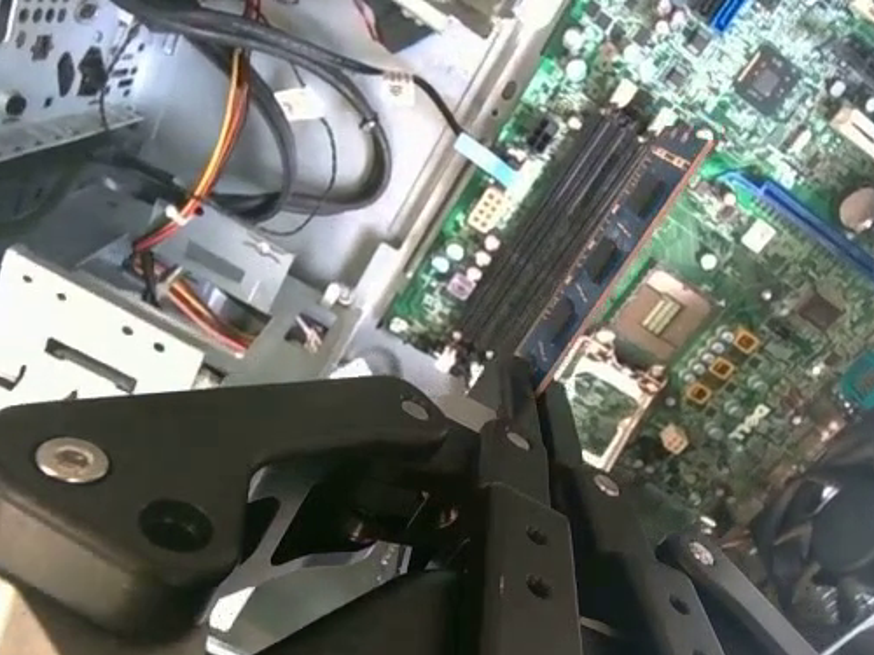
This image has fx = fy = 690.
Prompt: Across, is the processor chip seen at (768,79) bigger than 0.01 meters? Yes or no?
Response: Yes

